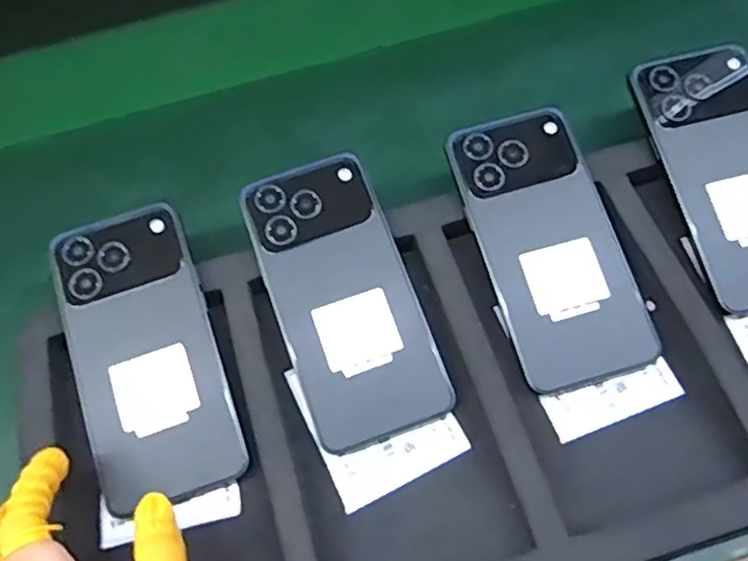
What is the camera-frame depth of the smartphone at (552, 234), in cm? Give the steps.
Opposite edges: (502, 119), (600, 381)
Actual size across the view ~ 16.0 cm
Size in the image = sqrt((600 - 502)**2 + (381 - 119)**2) = 280 px
Focal length ~ 650 px
Distance = focal length * actual size / size in the image = 650 * 16.0 / 280 = 37.1 cm
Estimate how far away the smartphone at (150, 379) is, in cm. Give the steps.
Opposite edges: (104, 220), (183, 500)
Actual size across the view ~ 15.9 cm
Size in the image = sqrt((183 - 104)**2 + (500 - 220)**2) = 291 px
Distance = focal length * actual size / size in the image = 650 * 15.9 / 291 = 35.5 cm
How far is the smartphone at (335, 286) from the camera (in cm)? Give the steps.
Opposite edges: (296, 168), (396, 435)
Actual size across the view ~ 15.9 cm
Size in the image = sqrt((396 - 296)**2 + (435 - 168)**2) = 285 px
Distance = focal length * actual size / size in the image = 650 * 15.9 / 285 = 36.3 cm
